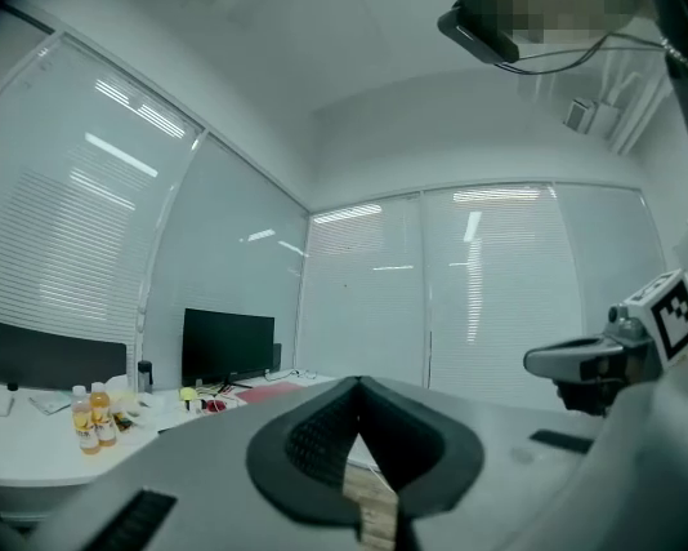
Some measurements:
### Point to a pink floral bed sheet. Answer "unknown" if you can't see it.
unknown

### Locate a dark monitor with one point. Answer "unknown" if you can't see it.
<227, 343>

